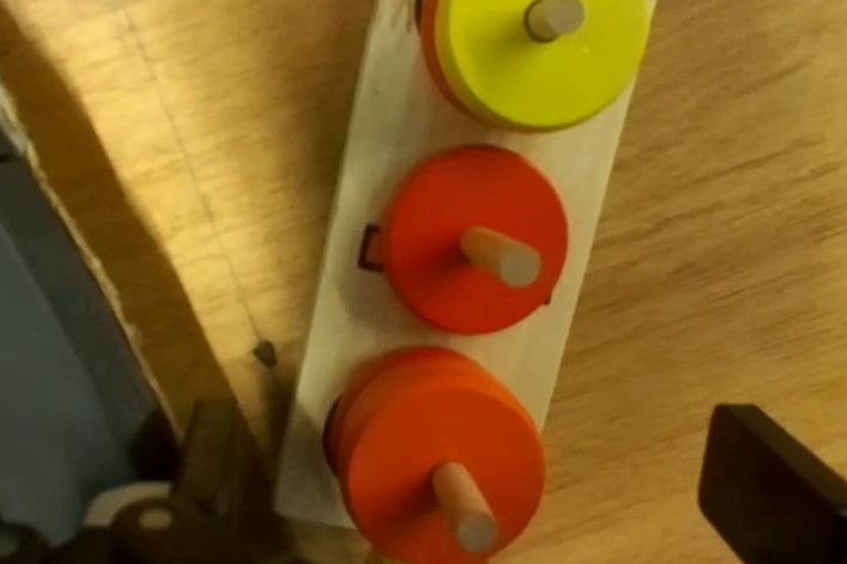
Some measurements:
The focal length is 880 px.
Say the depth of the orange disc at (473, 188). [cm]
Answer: 16.6 centimeters
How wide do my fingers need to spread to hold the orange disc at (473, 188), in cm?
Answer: 3.6 centimeters
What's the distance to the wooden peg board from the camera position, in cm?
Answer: 17.3 centimeters
